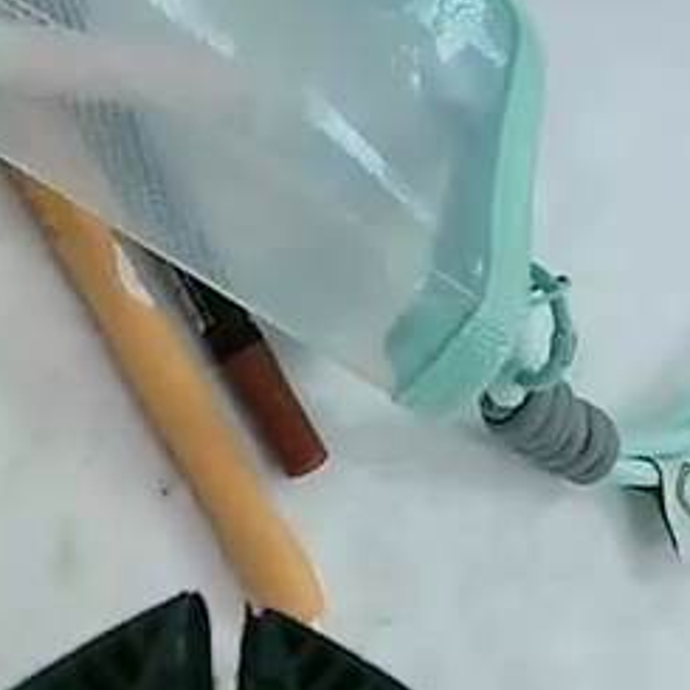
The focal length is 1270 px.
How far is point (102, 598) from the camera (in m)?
0.219
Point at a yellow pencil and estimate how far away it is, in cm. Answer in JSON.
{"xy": [176, 415], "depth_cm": 23.0}
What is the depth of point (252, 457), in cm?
24.3
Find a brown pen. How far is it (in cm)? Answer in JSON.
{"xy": [263, 395], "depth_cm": 24.0}
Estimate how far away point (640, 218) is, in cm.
32.3
